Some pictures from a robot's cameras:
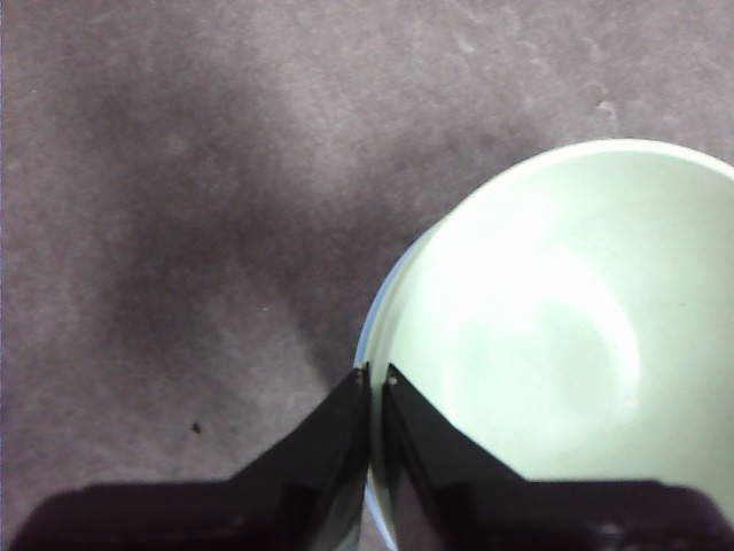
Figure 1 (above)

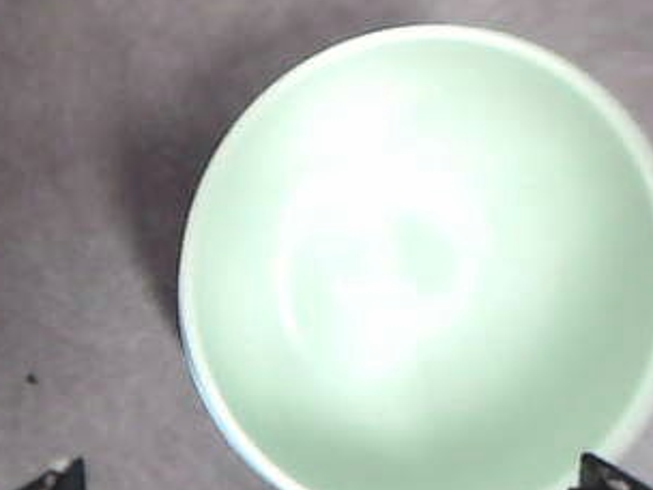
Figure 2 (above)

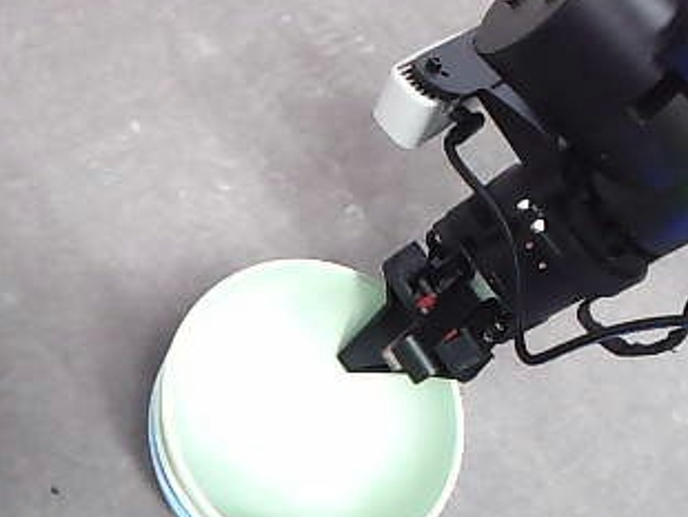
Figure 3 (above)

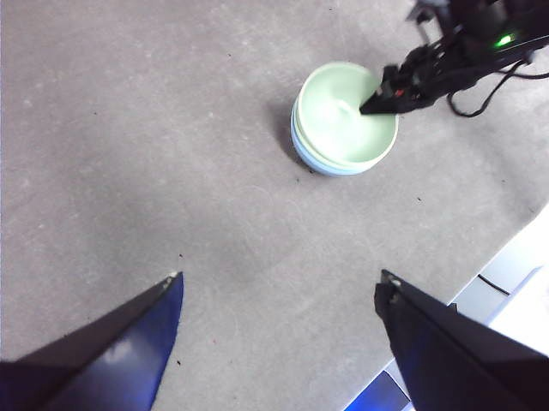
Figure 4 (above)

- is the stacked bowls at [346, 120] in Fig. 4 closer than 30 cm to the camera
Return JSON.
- {"result": false}
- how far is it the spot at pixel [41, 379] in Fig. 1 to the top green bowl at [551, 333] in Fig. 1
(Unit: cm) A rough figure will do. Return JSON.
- {"result_cm": 17}
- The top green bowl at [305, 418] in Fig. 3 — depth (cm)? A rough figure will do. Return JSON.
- {"result_cm": 48}
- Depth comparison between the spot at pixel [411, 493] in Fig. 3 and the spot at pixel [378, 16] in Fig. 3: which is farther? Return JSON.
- {"result": "spot at pixel [378, 16] in Fig. 3"}
